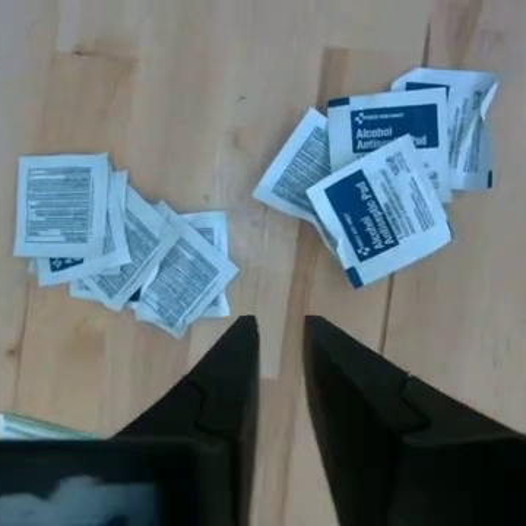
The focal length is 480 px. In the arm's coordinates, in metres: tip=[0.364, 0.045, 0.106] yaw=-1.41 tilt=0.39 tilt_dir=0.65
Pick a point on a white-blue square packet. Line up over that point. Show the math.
White-blue square packet: pixel (469, 86)
Spot straight below the gripper: (314, 298)
Error right in the image ≈ 0.067 m
Error up in the image ≈ 0.092 m
Image right, in the arm's axes = (cos(yaw), sin(yaw)) = (cos(-1.41), sin(-1.41)) = (0.160, -0.987)
Image up, in the arm's axes = (-sin(yaw), cos(yaw)) = (0.987, 0.160)
Move = error right · image right + error up · image up = 0.067 · (0.160, -0.987) + 0.092 · (0.987, 0.160) = (0.102, -0.051) m
New position = tip + move = (0.364, 0.045) + (0.102, -0.051) = (0.466, -0.006) m
Distance to move = √(0.102² + (-0.051)²) = 0.114 m
Lined up before moving (within 0.02 m)? 0.114 ≥ 0.02, so no
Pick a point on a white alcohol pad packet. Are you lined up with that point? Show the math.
White alcohol pad packet: pixel (374, 199)
Spot straight below the gripper: (314, 298)
Error right in the image ≈ 0.026 m
Error up in the image ≈ 0.043 m
Image right, in the arm's axes = (cos(yaw), sin(yaw)) = (cos(-1.41), sin(-1.41)) = (0.160, -0.987)
Image up, in the arm's axes = (-sin(yaw), cos(yaw)) = (0.987, 0.160)
Move = error right · image right + error up · image up = 0.026 · (0.160, -0.987) + 0.043 · (0.987, 0.160) = (0.047, -0.019) m
New position = tip + move = (0.364, 0.045) + (0.047, -0.019) = (0.411, 0.026) m
Distance to move = √(0.047² + (-0.019)²) = 0.051 m
Lined up (within 0.02 m)? 0.051 ≥ 0.02, so no
